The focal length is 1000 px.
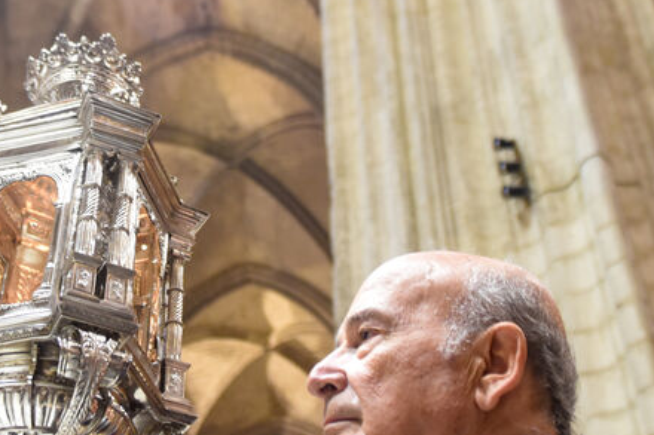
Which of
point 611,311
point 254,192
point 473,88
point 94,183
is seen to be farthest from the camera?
point 254,192

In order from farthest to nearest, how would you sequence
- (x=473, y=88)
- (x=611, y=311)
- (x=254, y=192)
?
(x=254, y=192) → (x=473, y=88) → (x=611, y=311)

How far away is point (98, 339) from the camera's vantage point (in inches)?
86.8

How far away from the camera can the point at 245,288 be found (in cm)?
1697

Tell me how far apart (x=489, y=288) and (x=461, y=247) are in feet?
8.32

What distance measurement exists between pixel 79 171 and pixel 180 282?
0.54 metres

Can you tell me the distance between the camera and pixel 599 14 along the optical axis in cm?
428

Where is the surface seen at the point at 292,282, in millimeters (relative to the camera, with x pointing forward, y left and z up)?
(16575, 587, -1083)

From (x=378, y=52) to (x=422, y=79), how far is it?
41 cm

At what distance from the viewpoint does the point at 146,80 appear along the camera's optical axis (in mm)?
13734

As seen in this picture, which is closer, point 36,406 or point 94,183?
point 36,406

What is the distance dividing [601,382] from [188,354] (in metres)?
14.3

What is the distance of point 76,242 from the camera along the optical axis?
98.8 inches

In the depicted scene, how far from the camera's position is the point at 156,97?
1428 centimetres

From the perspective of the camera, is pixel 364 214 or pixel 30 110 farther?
pixel 364 214

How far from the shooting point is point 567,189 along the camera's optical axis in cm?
359

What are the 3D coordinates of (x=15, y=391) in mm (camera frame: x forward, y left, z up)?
(2168, 684, -382)

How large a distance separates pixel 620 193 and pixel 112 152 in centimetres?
172

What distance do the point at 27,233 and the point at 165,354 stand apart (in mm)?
583

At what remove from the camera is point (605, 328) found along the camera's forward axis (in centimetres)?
324

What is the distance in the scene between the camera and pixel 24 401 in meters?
2.16

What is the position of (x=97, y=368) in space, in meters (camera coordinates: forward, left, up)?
(2.18, 0.50, -0.33)

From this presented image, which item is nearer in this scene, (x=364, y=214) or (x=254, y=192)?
(x=364, y=214)
